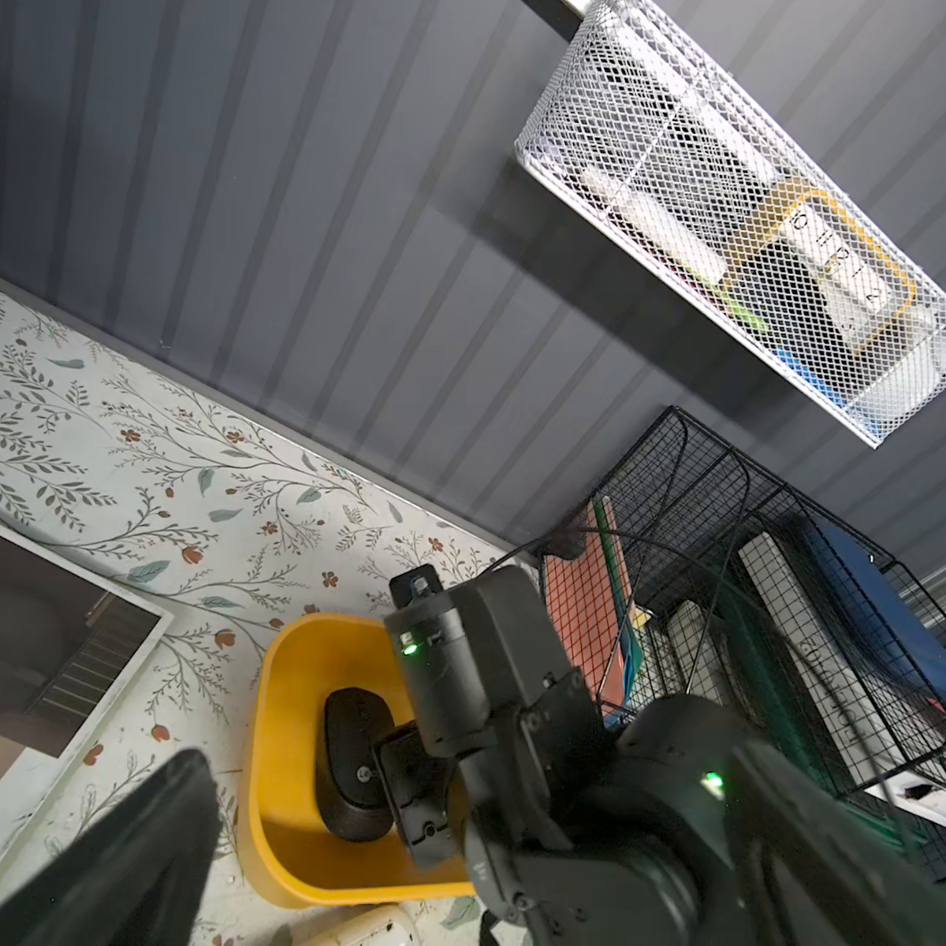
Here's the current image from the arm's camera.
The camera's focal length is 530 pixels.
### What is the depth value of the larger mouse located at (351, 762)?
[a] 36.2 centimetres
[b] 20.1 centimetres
a

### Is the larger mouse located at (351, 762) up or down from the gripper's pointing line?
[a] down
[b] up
a

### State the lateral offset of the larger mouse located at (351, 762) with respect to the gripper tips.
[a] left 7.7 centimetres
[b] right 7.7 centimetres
a

